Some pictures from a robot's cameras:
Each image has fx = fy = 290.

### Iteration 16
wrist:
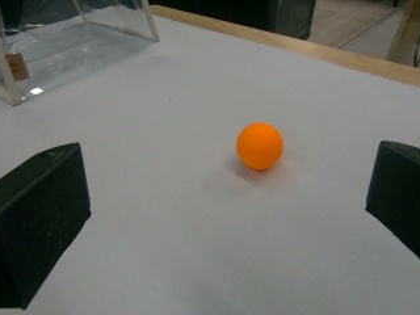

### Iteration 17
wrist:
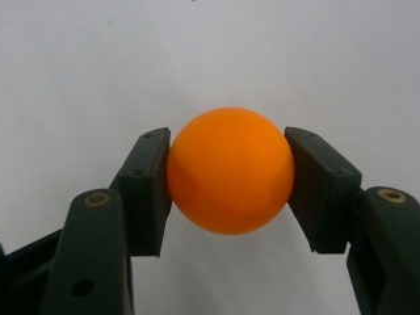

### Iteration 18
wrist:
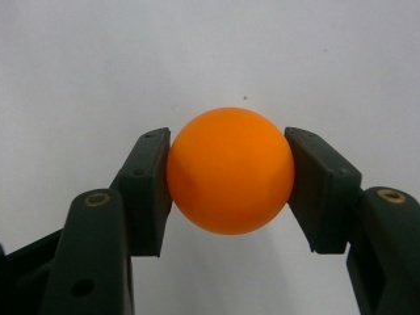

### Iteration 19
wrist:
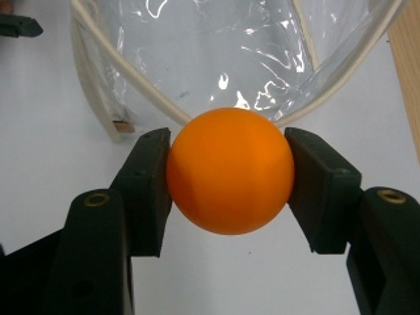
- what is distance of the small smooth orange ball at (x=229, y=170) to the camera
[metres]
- 0.087 metres.
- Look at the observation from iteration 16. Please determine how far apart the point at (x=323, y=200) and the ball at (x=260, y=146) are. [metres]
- 0.066 metres.
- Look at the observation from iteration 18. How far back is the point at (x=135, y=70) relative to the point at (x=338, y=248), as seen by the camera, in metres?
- 0.105 metres.
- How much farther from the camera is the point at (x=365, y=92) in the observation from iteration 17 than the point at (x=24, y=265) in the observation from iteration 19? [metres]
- 0.077 metres.
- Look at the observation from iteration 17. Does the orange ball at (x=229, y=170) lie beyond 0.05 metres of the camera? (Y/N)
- Y.
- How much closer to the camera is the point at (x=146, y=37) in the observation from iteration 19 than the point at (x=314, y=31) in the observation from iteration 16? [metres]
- 1.712 metres.
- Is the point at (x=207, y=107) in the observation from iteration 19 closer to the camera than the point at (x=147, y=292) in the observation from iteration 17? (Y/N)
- N.
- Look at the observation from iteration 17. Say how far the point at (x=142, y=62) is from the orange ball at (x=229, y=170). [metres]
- 0.092 metres.
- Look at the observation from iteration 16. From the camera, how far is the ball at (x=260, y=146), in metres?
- 0.232 metres.
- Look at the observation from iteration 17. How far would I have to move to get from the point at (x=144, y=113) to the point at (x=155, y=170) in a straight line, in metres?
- 0.076 metres.
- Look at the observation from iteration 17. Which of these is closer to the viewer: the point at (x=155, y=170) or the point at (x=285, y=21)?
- The point at (x=155, y=170).
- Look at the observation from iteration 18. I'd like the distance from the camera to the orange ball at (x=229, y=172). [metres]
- 0.088 metres.
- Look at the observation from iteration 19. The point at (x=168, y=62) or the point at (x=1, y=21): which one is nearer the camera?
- The point at (x=1, y=21).
